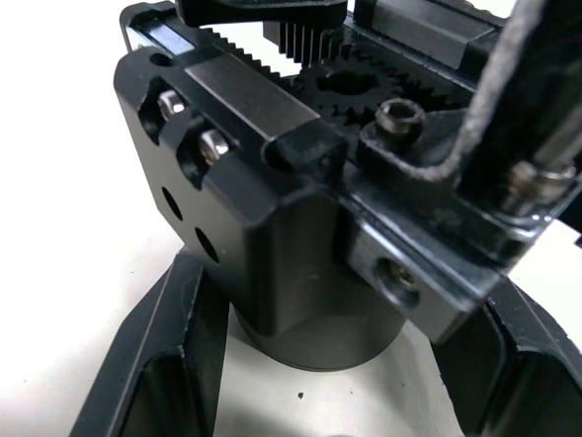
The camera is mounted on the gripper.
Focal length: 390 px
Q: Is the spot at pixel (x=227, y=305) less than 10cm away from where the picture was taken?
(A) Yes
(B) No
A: (A)
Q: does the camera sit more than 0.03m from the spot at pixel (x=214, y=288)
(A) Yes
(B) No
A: (A)
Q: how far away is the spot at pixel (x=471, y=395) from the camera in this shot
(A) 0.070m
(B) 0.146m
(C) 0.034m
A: (A)
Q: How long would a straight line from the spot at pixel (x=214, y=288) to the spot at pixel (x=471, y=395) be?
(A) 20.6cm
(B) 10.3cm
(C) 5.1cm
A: (C)
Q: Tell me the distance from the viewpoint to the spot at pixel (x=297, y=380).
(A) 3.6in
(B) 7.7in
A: (A)
